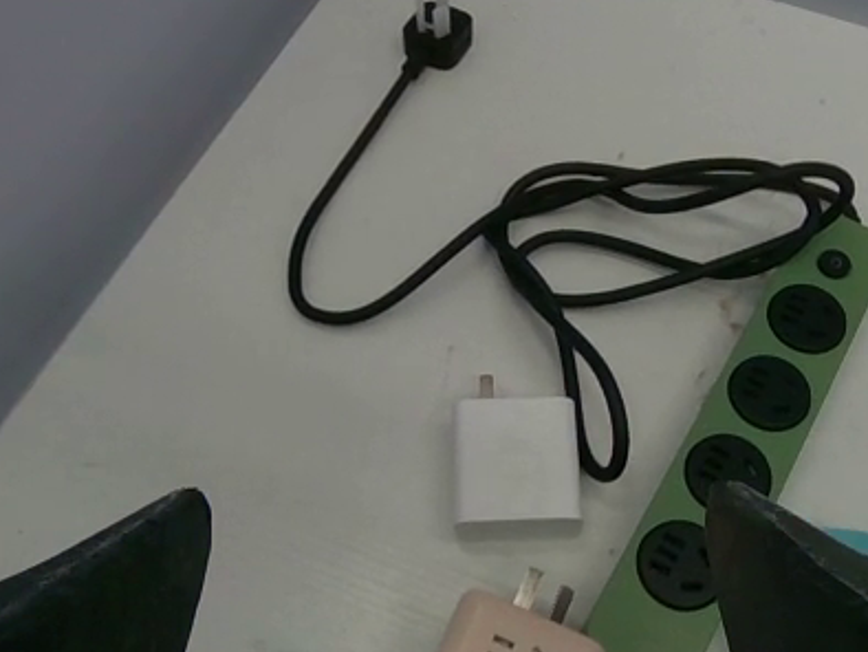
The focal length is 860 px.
Q1. Which has fewer pixel columns between it and the image's right edge: the green power strip or the white charger? Answer in JSON.
A1. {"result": "the green power strip"}

Q2. Would shifting the green power strip to the left, in the camera's view, reduce its clearance from the white charger? Answer in JSON.
A2. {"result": "yes"}

